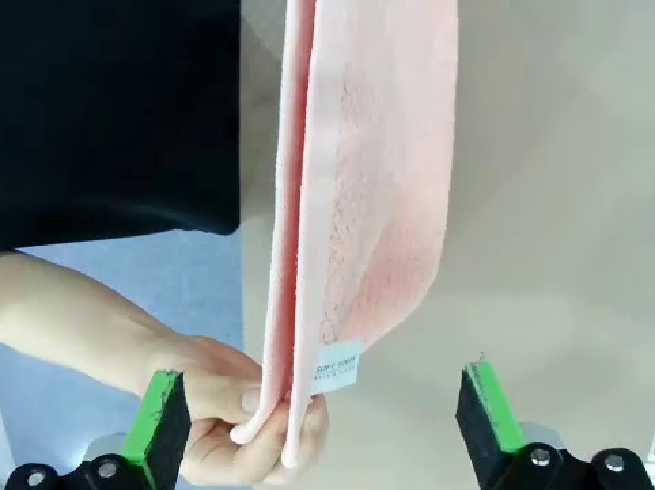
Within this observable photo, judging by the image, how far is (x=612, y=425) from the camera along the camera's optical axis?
52.7cm

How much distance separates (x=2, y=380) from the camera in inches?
105.94

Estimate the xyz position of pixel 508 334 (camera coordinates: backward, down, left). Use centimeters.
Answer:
(-57.3, 11.1, -22.3)

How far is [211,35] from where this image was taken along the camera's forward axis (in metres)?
0.625

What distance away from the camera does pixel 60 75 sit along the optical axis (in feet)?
1.391

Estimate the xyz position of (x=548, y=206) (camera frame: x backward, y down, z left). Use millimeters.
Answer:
(-537, -44, -259)

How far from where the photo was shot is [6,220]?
0.422 meters

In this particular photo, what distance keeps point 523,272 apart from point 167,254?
1.611m

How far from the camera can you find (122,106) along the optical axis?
505 mm

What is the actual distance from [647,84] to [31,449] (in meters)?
3.561

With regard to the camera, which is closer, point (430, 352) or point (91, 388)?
point (430, 352)

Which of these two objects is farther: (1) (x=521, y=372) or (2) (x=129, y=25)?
(1) (x=521, y=372)

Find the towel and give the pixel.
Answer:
[368,154]

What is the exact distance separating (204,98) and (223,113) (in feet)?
0.144

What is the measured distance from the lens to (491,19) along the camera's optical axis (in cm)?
53.2

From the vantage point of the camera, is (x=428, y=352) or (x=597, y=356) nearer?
(x=597, y=356)

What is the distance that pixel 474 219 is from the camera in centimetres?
57.5

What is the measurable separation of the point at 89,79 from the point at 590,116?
55.7 cm
